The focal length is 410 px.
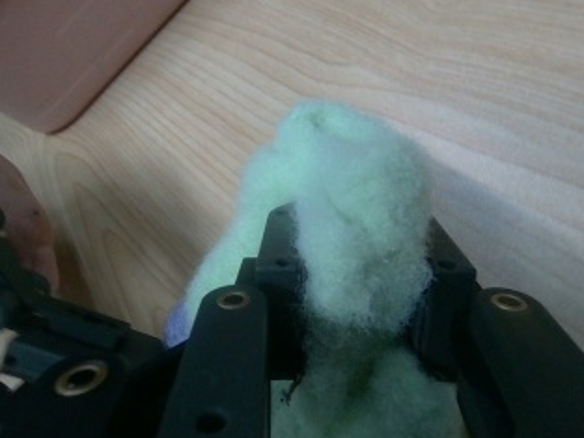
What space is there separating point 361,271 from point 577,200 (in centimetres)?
7.8

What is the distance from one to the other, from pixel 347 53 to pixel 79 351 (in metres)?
0.153

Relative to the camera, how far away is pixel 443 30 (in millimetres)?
158

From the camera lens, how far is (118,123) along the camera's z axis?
0.237 m

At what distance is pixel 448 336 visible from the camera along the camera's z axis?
7.6 centimetres

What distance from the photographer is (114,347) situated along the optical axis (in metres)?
0.090

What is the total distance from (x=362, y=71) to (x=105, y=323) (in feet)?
0.441

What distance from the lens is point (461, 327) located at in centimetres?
7.1

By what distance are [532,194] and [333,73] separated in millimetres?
97

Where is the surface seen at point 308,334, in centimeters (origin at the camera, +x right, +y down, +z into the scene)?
(0.3, 2.2, 7.7)

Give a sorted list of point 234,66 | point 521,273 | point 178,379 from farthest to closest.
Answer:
point 234,66 → point 521,273 → point 178,379

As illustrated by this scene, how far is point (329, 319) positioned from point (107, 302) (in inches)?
5.36

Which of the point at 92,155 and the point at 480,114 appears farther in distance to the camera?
the point at 92,155

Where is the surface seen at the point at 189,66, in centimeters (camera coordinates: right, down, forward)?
(-5.7, -8.6, 23.0)

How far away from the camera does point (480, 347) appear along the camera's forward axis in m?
0.062

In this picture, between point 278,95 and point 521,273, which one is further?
point 278,95

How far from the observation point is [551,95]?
0.416ft

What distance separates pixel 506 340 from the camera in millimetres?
59

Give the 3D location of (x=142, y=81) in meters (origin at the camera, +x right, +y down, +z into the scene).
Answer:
(-0.089, -0.083, 0.246)

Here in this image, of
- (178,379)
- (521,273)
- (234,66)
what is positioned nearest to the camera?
(178,379)

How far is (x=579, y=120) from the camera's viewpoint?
11.9 centimetres

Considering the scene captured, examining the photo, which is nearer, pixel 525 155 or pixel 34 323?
pixel 34 323

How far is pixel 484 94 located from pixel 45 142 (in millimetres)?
260
